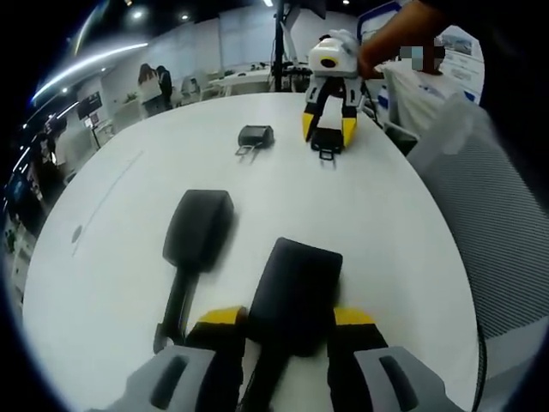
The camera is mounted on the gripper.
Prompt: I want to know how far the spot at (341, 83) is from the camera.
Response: 0.252 m

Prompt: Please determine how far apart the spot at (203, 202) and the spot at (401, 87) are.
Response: 1.042 m

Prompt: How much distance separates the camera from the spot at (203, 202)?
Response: 0.147 m

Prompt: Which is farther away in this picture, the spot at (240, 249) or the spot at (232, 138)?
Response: The spot at (232, 138)

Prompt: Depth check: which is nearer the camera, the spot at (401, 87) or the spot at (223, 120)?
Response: The spot at (223, 120)

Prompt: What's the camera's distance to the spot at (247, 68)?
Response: 3.083 m

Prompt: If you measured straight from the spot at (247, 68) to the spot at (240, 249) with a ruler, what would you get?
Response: 4.731 m

